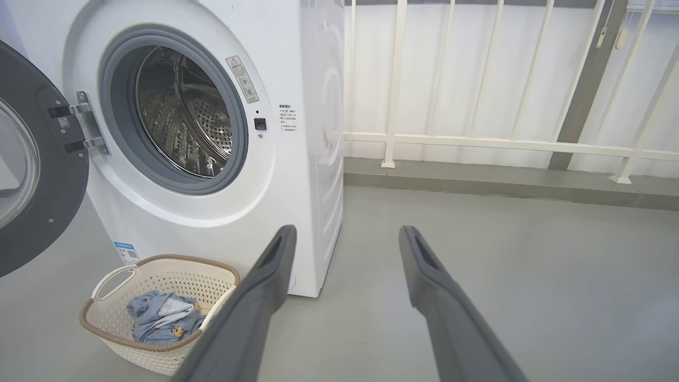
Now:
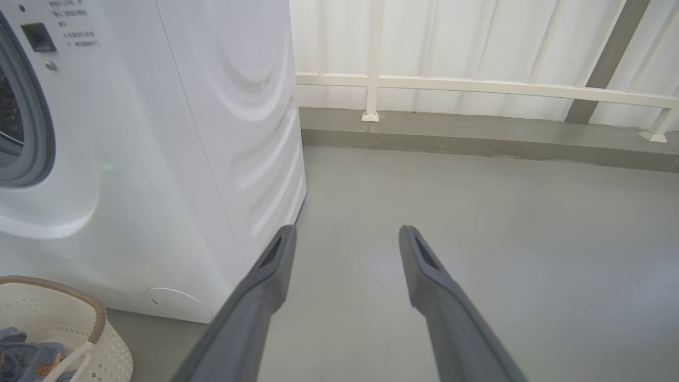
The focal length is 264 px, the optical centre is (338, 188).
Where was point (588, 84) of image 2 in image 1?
[558, 139]
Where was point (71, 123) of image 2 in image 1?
[257, 162]
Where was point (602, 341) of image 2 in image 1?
[562, 316]
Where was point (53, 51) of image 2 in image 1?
[265, 129]
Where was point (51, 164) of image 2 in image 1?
[231, 181]
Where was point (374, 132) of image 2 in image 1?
[391, 175]
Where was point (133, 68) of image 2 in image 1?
[306, 140]
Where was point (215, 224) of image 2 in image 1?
[314, 218]
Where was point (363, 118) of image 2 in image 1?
[382, 165]
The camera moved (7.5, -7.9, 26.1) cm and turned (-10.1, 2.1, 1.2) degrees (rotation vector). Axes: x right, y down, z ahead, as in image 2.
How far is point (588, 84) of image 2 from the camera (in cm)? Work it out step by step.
Match in image 1: (558, 139)
Lens distortion: too large to triangulate
Depth by eye ≈ 93.8 cm
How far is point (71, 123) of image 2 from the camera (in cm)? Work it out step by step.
Match in image 1: (257, 162)
Lens distortion: too large to triangulate
Depth by eye ≈ 24.4 cm
